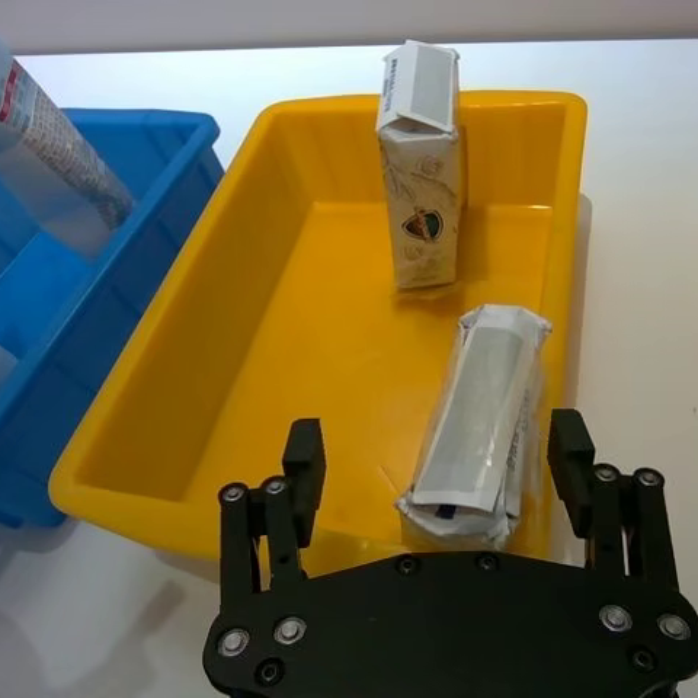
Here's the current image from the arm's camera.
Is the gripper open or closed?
Open
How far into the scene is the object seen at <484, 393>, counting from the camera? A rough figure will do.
Maybe 16 centimetres.
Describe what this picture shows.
A black two-fingered gripper is held over a yellow bin with two packets in it, next to a blue bin on a white table.
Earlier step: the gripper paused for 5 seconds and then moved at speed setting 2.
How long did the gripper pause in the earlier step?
5 seconds
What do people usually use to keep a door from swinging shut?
A doorstop
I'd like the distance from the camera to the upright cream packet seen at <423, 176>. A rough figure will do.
Around 25 centimetres.
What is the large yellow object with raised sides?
A plastic bin
